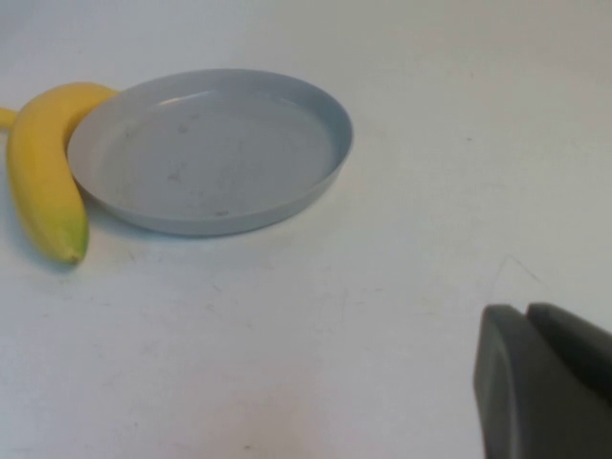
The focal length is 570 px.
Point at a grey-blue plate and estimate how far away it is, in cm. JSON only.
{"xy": [207, 152], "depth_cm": 36.5}
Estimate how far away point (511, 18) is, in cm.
54.3
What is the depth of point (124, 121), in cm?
37.9
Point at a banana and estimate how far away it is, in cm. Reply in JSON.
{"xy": [45, 195], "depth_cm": 29.6}
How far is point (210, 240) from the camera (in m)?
0.310
